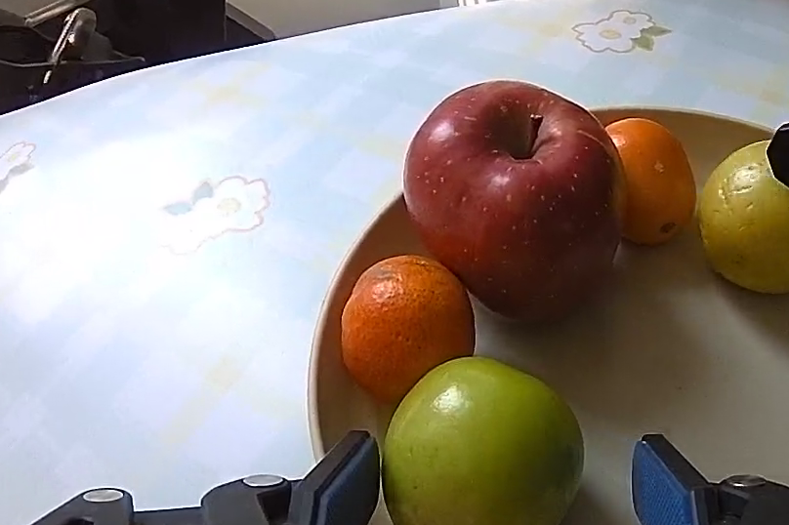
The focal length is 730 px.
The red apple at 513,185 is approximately 6.4 cm in width.
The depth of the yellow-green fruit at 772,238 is 20.1 cm.
